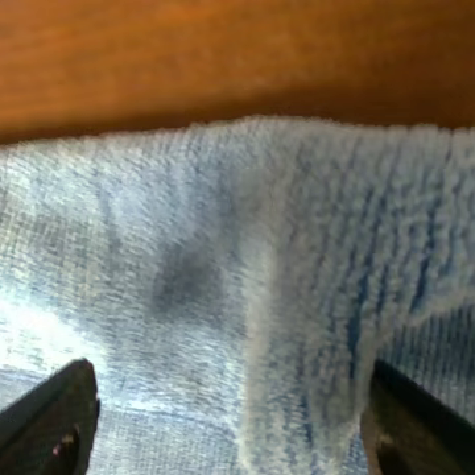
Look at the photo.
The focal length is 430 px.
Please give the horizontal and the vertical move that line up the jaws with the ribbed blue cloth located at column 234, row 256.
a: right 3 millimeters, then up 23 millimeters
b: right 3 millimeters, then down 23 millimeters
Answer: a
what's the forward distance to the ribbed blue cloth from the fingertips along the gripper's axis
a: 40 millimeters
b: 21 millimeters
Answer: b
